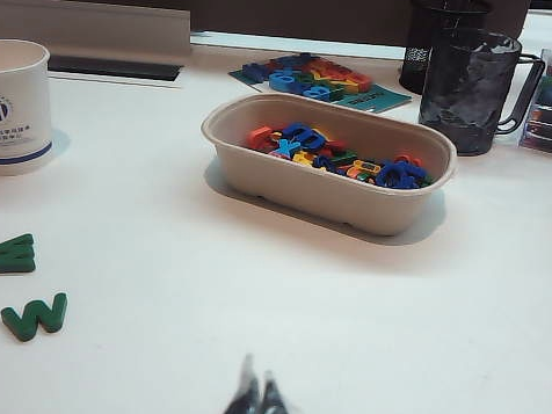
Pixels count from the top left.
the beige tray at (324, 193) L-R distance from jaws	Right 0.015 metres
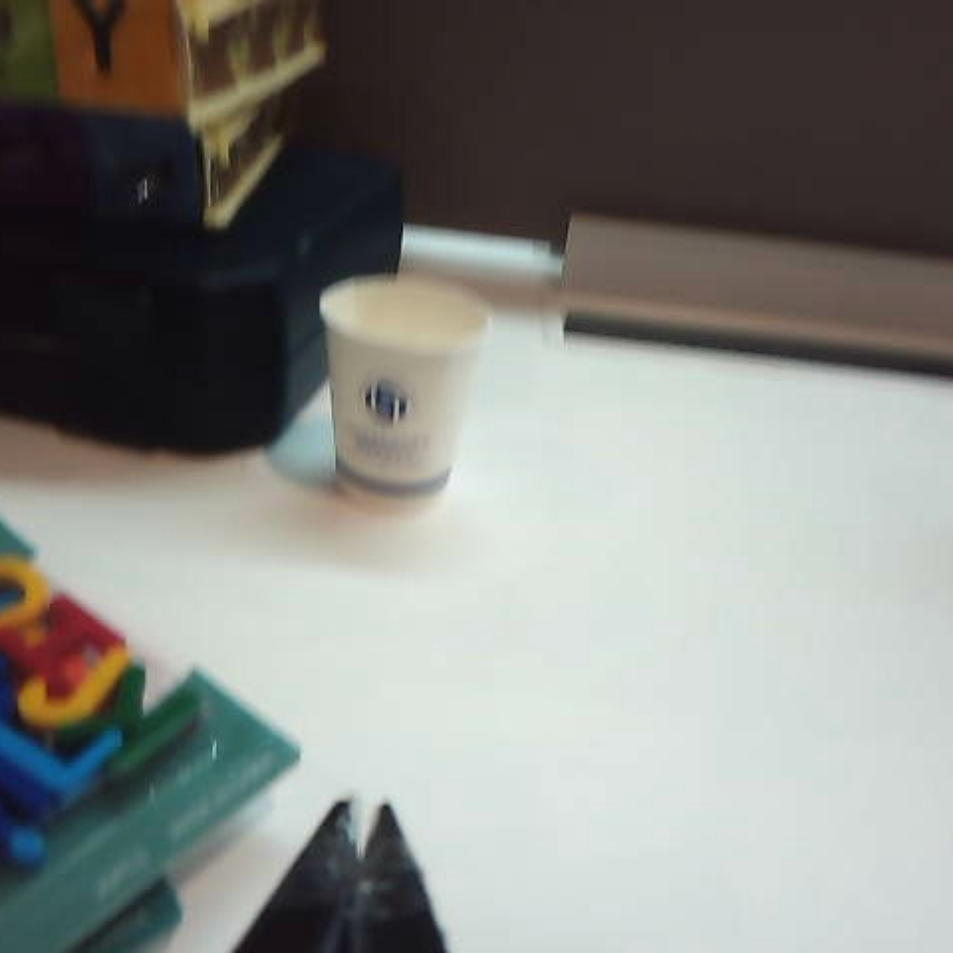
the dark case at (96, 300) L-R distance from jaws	Left 0.148 metres
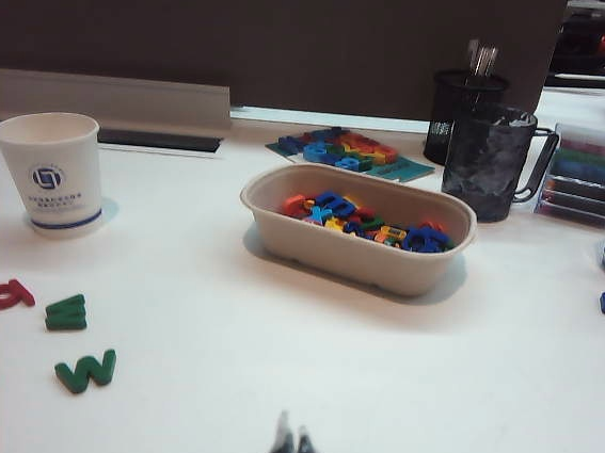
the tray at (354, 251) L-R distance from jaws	Right 0.015 metres
